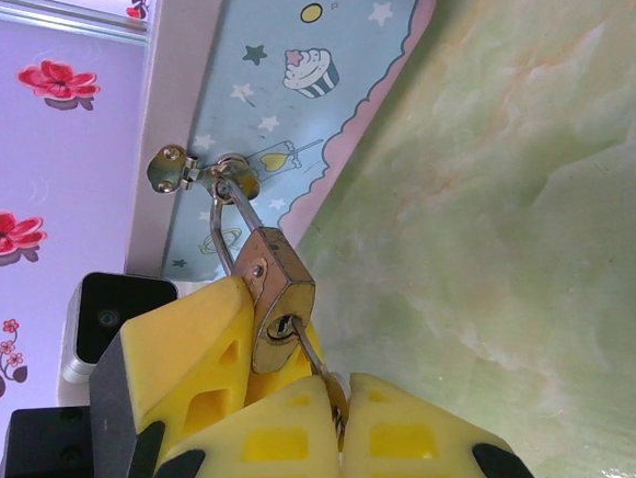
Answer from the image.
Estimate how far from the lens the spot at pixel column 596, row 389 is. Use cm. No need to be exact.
about 10 cm

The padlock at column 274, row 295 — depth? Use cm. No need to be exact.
about 10 cm

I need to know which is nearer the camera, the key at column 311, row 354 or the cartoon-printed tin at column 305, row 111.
the key

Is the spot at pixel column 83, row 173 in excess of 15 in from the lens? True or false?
true

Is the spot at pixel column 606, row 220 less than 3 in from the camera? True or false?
false

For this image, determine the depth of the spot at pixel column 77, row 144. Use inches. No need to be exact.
about 29 in

